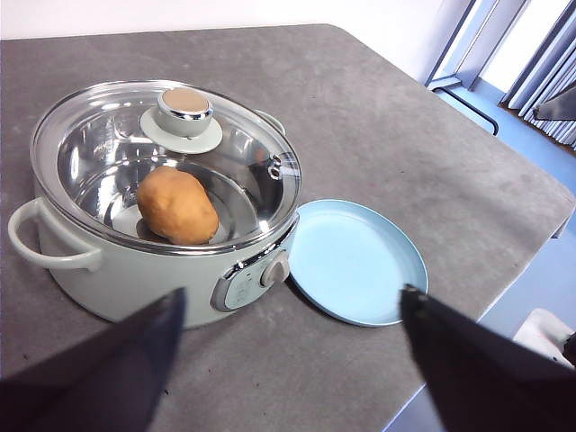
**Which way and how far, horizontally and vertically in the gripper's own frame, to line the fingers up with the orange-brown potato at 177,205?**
It's 110mm left and 53mm down in the gripper's frame.

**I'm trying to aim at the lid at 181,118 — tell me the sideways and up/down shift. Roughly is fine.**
Jog 93mm left and 29mm up.

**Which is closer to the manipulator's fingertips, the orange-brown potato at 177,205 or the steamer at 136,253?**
I'd say the steamer.

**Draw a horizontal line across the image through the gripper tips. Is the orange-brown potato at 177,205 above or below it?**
The orange-brown potato at 177,205 appears above the gripper tips in the image.

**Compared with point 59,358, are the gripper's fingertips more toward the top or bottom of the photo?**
The gripper's fingertips are nearer the top of the photo than point 59,358.

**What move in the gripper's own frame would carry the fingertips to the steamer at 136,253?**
Using the gripper's own axes, the move from the fingertips to the steamer at 136,253 is 119mm left, 62mm down and 165mm forward.

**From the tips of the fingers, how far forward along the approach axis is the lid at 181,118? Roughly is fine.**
The lid at 181,118 is 230mm ahead.

